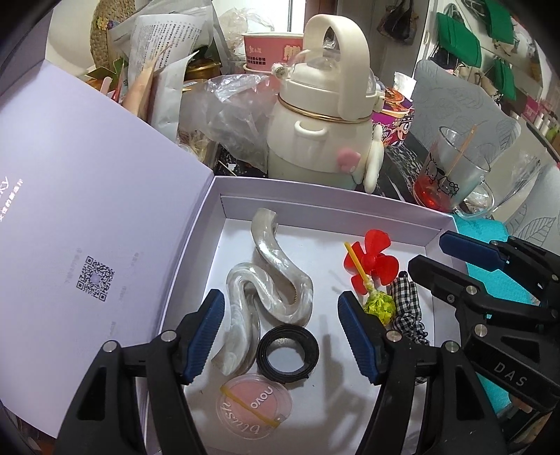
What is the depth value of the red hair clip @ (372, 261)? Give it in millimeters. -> 160 millimeters
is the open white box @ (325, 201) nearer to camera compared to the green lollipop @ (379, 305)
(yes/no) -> no
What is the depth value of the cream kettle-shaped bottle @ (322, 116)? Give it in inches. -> 5.2 inches
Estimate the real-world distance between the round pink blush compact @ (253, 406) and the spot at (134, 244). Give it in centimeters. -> 13.2 centimeters
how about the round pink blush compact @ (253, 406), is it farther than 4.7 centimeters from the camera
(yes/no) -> yes
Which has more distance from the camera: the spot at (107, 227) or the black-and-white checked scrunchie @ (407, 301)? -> the black-and-white checked scrunchie @ (407, 301)
